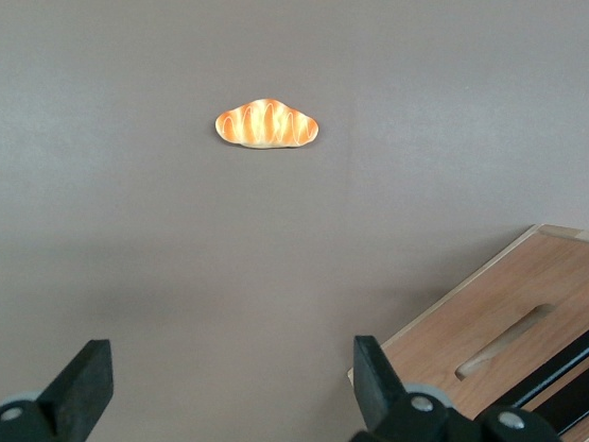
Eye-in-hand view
**Question:** Looking at this frame, how far are the fingertips from the small orange bread roll near [263, 123]?
**Answer:** roughly 0.388 meters

